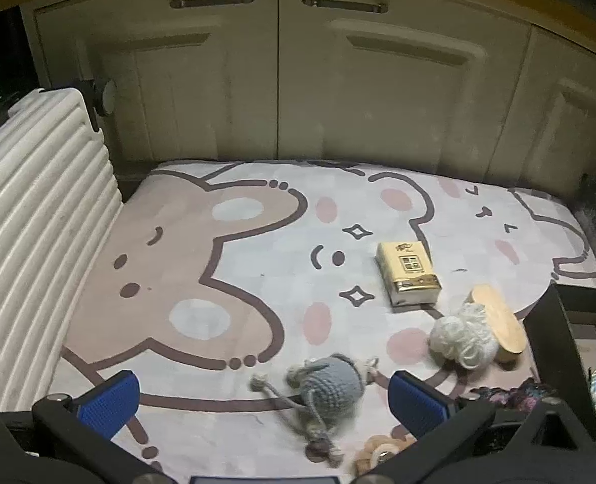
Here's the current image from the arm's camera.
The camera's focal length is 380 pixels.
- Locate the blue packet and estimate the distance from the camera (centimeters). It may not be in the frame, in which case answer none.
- none
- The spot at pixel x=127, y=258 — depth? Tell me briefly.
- That's 43.4 centimeters.
